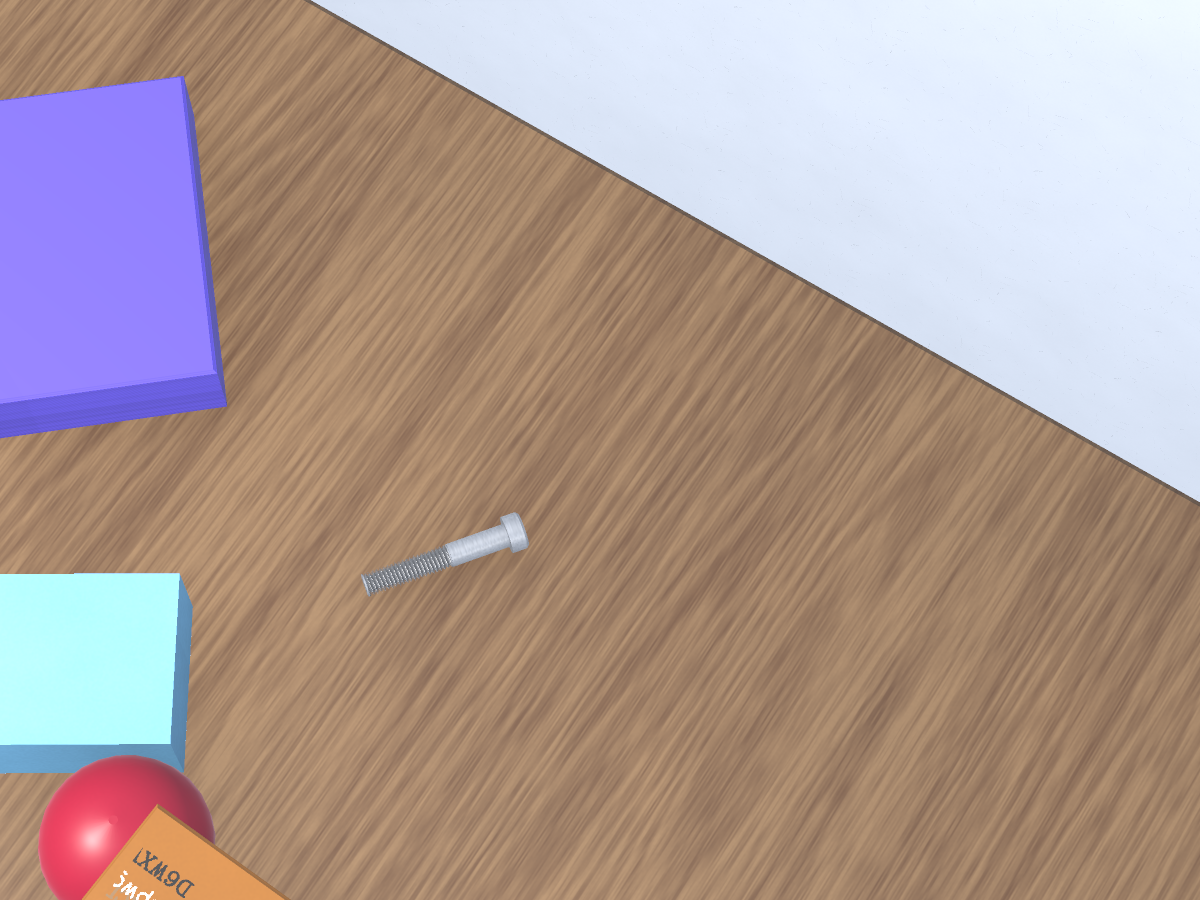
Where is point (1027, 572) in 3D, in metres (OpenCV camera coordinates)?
(0.105, 0.030, 0.682)

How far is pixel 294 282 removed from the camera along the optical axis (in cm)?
71.1

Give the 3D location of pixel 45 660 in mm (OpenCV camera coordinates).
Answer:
(-129, 49, 647)

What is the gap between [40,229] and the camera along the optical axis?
2.271 feet

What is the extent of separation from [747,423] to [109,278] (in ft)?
0.532

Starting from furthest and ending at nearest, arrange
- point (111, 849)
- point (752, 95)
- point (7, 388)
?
point (752, 95) → point (7, 388) → point (111, 849)

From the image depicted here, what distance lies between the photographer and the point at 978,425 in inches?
27.43

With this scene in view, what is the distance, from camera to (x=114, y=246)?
2.265 ft

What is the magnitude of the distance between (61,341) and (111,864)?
192 millimetres

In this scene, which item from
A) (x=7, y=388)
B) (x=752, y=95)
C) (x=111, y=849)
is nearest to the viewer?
(x=111, y=849)

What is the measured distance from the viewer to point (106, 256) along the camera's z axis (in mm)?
689

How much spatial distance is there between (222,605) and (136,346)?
6.7 centimetres

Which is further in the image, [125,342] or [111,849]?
[125,342]

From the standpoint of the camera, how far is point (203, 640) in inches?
26.54

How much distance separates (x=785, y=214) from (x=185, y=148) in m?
0.570

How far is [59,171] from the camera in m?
0.698

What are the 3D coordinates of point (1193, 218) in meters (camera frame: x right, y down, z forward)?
(0.224, -0.087, 1.048)

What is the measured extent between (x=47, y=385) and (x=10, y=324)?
1.9 cm

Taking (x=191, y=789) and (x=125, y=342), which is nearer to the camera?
(x=191, y=789)

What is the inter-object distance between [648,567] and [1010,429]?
98mm

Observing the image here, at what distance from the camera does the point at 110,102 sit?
706 millimetres

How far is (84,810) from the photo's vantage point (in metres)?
0.618
